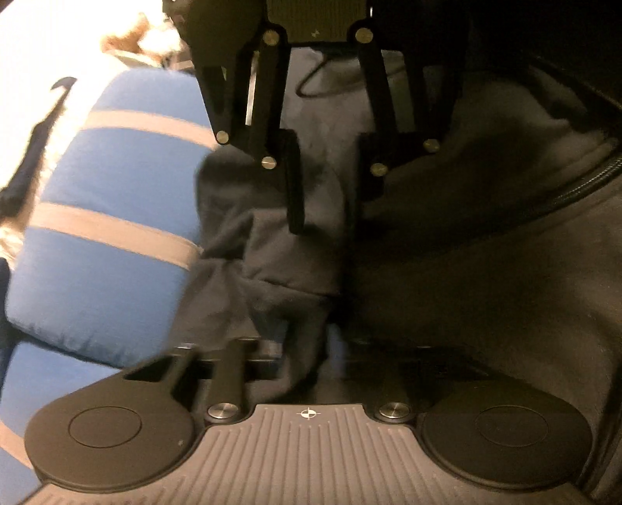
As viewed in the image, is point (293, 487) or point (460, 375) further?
point (460, 375)

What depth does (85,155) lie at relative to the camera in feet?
1.201

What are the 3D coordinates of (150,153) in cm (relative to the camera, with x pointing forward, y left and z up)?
(41.2, 26.6, 18.1)

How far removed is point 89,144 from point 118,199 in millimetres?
143

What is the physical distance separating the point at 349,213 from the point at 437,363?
8.9 cm

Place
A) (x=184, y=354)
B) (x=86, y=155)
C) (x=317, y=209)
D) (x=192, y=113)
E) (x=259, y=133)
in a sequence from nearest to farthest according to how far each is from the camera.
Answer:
(x=184, y=354) → (x=259, y=133) → (x=317, y=209) → (x=86, y=155) → (x=192, y=113)

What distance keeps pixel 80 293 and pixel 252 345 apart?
38.1cm

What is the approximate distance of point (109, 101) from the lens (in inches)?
16.06

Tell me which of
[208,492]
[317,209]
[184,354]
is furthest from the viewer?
[317,209]

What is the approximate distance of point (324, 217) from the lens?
0.148 metres

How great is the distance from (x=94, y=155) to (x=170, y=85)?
216mm

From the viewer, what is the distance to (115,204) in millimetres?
371

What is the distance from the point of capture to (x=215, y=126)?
0.129 metres

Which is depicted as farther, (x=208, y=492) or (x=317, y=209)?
(x=317, y=209)

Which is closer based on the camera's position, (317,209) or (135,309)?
(317,209)

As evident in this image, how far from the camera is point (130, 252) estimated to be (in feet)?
1.206

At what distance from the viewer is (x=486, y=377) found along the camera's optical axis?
0.068m

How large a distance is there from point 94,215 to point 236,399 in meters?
0.436

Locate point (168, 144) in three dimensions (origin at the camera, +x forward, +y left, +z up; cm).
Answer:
(43.1, 24.1, 20.1)

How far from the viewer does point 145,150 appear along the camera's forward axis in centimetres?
41.0

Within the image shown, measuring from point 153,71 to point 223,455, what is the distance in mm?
687

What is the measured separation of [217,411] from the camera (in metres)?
0.060

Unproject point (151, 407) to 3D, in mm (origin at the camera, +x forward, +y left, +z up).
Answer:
(57, 39, -36)
